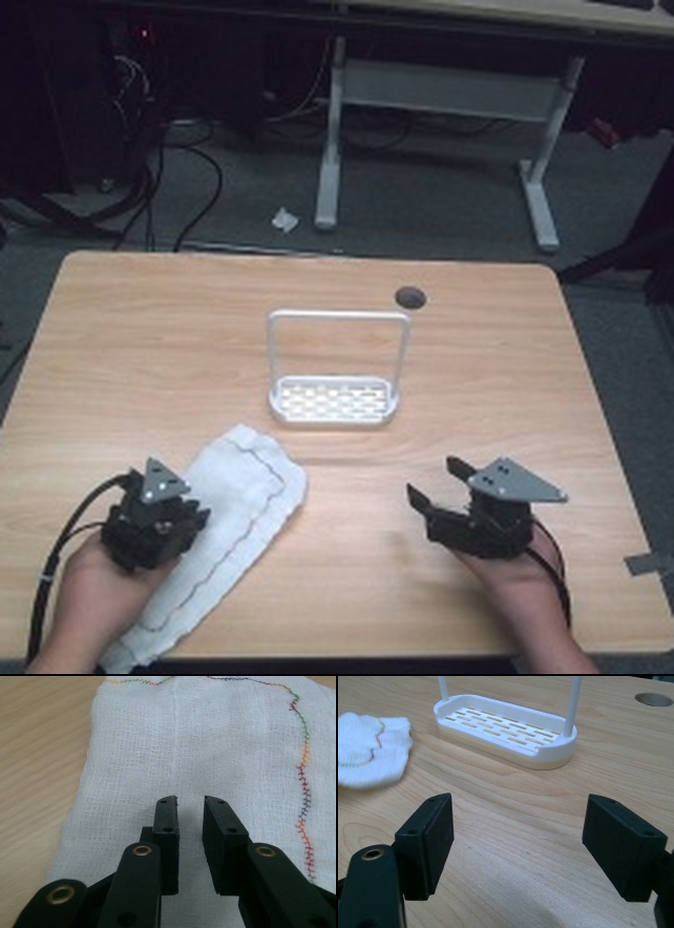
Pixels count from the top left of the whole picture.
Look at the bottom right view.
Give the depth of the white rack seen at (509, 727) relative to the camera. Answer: 24.7 centimeters, roughly.
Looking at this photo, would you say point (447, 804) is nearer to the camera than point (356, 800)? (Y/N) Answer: Y
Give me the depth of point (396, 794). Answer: I'd estimate 19.3 centimeters.
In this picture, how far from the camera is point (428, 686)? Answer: Its depth is about 37.7 centimeters.
